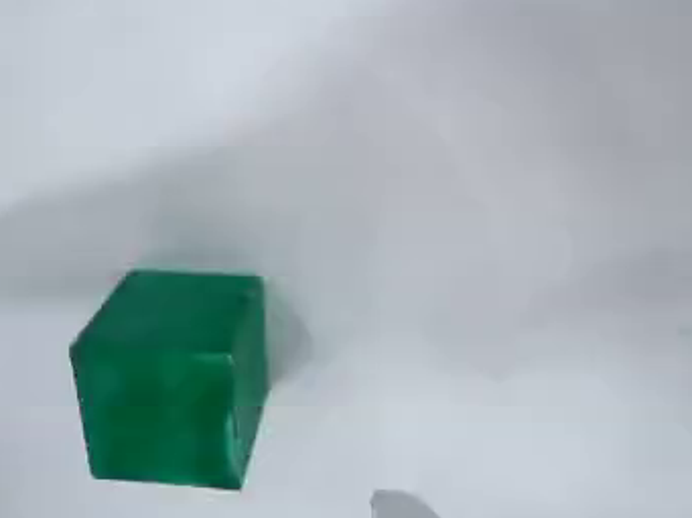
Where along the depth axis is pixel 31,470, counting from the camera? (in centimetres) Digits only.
11.7
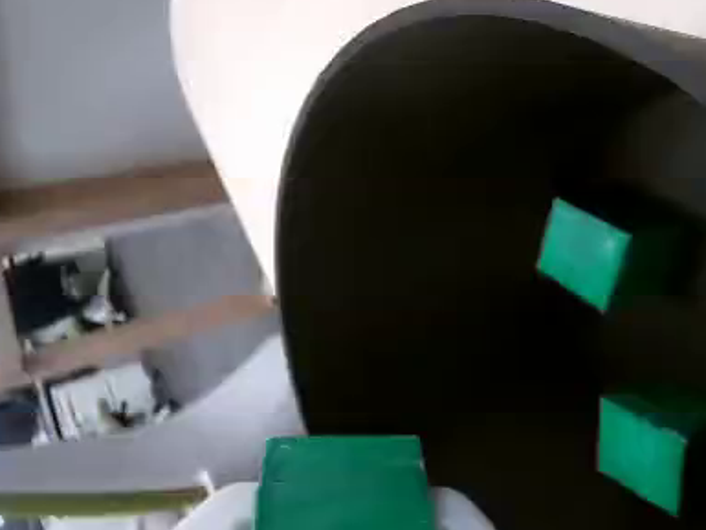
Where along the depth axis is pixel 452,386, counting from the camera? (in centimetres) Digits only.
21.0
